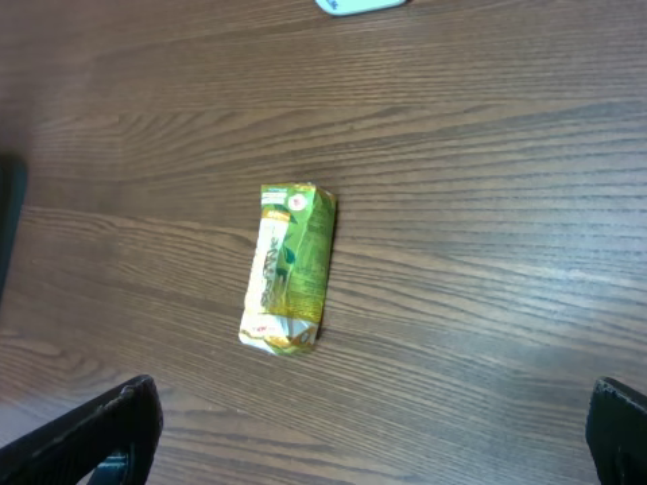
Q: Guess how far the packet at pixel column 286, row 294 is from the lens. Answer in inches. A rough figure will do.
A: 13 in.
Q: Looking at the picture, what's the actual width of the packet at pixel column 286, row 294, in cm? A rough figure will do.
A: 6 cm.
